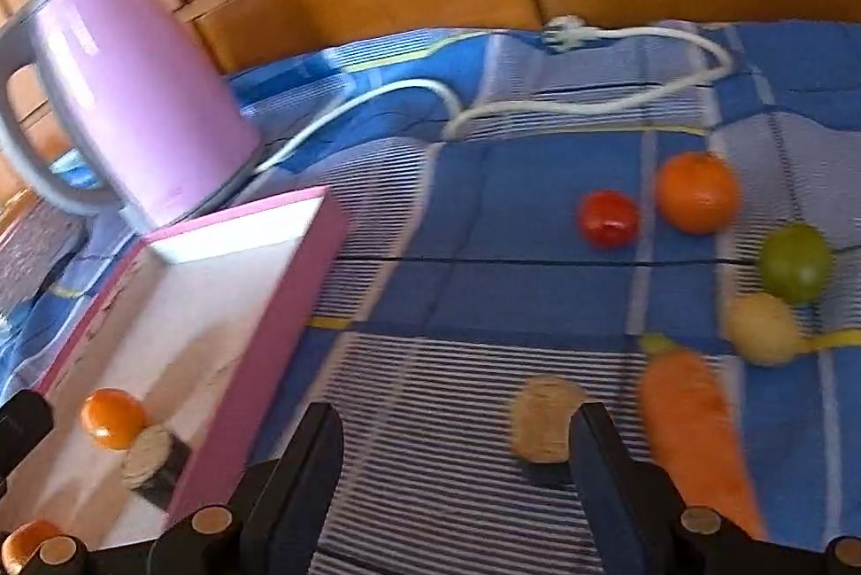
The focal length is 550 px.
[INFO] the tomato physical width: 2.9 cm
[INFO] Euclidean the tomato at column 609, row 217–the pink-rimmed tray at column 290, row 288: 15.7 cm
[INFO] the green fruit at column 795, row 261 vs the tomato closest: The green fruit
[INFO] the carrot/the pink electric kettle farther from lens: The pink electric kettle
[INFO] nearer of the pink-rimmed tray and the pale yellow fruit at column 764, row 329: The pale yellow fruit
